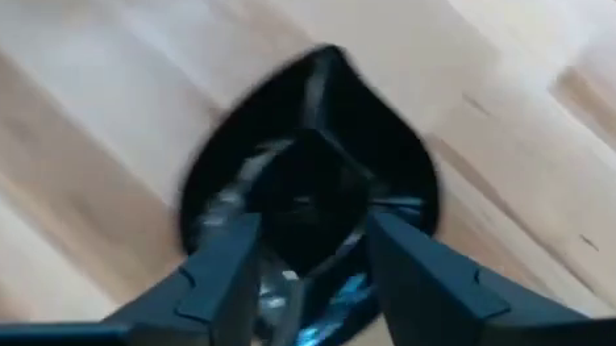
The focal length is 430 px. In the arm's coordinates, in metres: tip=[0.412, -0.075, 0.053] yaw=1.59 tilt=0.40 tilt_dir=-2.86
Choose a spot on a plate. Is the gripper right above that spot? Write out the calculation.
Plate: at (304, 182)
Where the gripper would land: (320, 219)
Error right in the picture ≈ -0.005 m
Error up in the picture ≈ 0.010 m
Picture right, in the arm's axes = (cos(yaw), sin(yaw)) = (cos(1.59), sin(1.59)) = (-0.019, 1.000)
Picture up, in the arm's axes = (-sin(yaw), cos(yaw)) = (-1.000, -0.019)
Move = error right * picture right + error up * picture up = -0.005 * (-0.019, 1.000) + 0.010 * (-1.000, -0.019) = (-0.010, -0.005) m
New position = tip + move = (0.412, -0.075) + (-0.010, -0.005) = (0.402, -0.080) m
Distance to move = sqrt((-0.010)^2 + (-0.005)^2) = 0.011 m
Lined up (within 0.02 m)? 0.011 < 0.02, so yes
